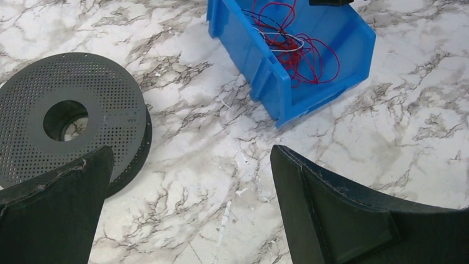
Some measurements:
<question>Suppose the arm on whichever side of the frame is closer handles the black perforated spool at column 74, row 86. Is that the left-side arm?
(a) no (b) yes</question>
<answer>(b) yes</answer>
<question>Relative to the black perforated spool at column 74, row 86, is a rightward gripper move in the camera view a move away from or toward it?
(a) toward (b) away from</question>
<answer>(b) away from</answer>
